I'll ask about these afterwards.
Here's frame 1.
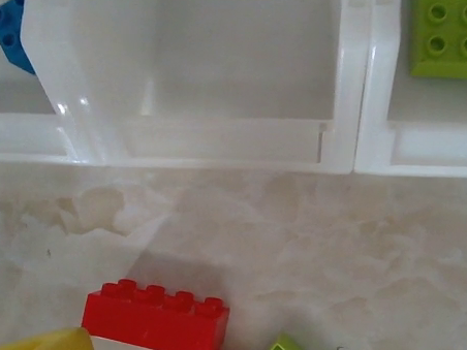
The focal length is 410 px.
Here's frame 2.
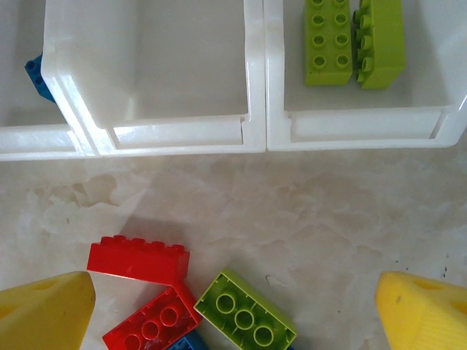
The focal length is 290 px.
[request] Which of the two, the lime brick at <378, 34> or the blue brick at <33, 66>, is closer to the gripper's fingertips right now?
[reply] The lime brick.
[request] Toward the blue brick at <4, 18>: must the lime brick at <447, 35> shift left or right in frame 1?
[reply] Left.
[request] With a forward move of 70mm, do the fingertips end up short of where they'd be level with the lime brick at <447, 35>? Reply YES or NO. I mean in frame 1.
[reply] YES.
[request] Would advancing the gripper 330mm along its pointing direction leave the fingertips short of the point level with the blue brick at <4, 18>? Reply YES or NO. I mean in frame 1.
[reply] NO.
